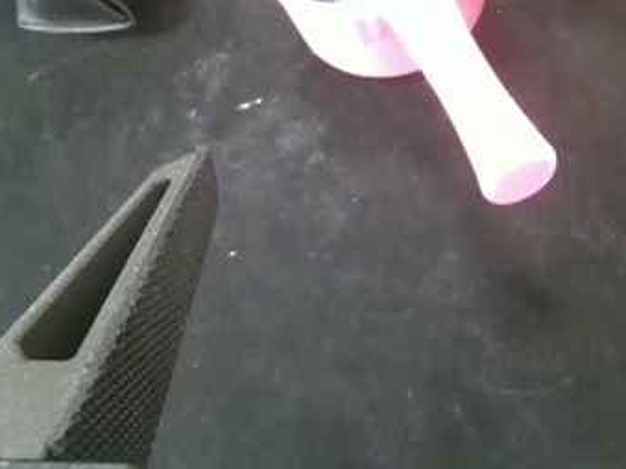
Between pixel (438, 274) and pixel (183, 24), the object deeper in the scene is pixel (183, 24).
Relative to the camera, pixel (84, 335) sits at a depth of 4 in.
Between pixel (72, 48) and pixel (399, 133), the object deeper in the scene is pixel (72, 48).
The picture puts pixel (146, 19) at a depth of 11 in.
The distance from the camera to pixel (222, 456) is 9 in.
